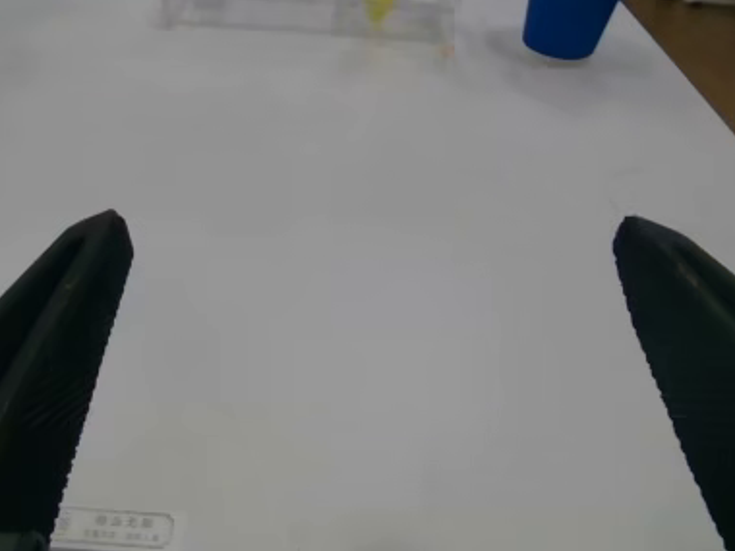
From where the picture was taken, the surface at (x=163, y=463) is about 23.3 cm away.
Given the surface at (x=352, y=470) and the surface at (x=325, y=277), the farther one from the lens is the surface at (x=325, y=277).
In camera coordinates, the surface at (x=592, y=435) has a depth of 26.6 cm.
